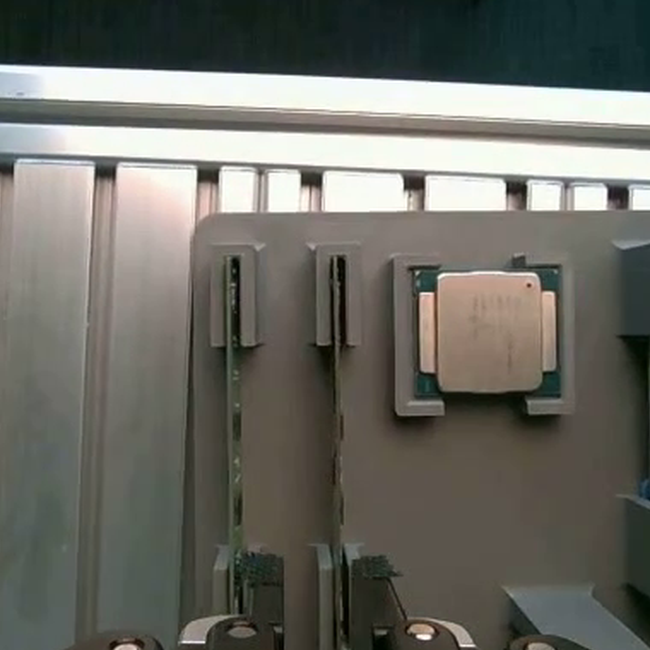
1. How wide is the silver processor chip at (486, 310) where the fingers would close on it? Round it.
4 cm
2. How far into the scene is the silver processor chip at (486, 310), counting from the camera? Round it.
24 cm
